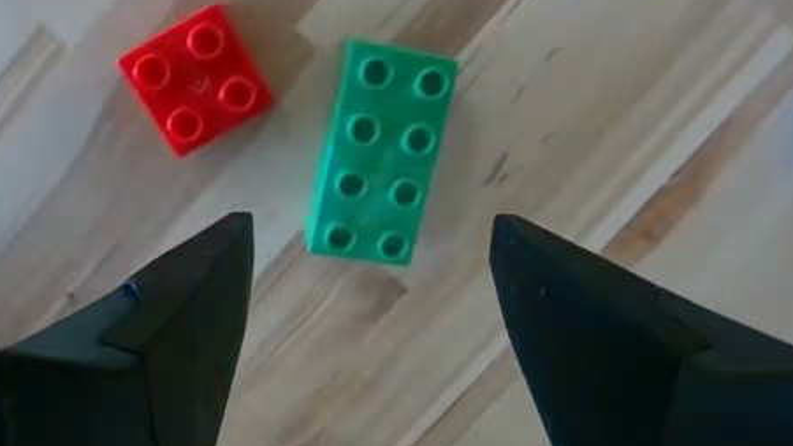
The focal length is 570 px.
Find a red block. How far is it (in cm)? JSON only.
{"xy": [196, 81], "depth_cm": 15.2}
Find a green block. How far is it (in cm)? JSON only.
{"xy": [378, 151], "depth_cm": 16.0}
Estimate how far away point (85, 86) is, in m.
0.167
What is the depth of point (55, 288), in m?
0.179
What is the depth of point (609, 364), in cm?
7.2
